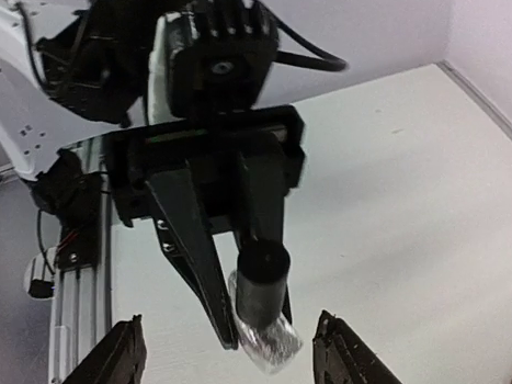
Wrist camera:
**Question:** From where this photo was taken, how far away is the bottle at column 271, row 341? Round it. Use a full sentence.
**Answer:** The bottle at column 271, row 341 is at a depth of 12 cm.

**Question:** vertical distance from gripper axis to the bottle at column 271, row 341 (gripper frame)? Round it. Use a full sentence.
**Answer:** To line the gripper up with the bottle at column 271, row 341 in its own frame, it must move 3 cm down.

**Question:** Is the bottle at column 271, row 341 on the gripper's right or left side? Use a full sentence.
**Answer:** The bottle at column 271, row 341 lies to the gripper's right.

